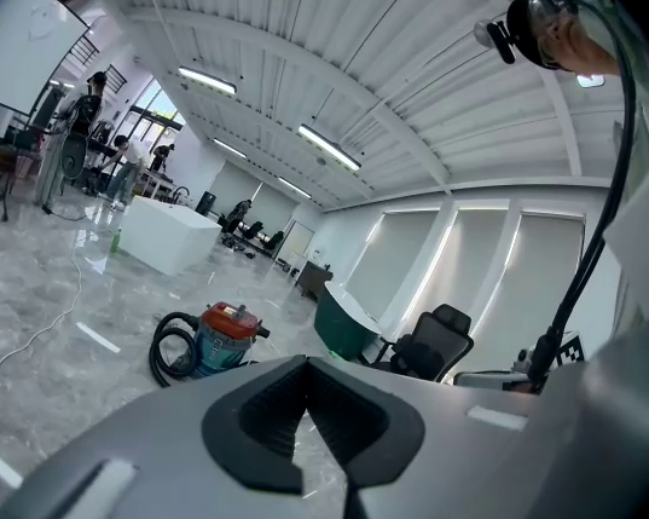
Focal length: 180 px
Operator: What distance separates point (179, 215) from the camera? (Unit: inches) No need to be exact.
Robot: Around 63 in.
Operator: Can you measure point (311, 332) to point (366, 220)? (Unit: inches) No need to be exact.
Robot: It's about 119 in.
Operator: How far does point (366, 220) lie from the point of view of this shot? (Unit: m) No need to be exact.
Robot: Estimated at 4.37 m.
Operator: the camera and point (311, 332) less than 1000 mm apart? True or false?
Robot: false
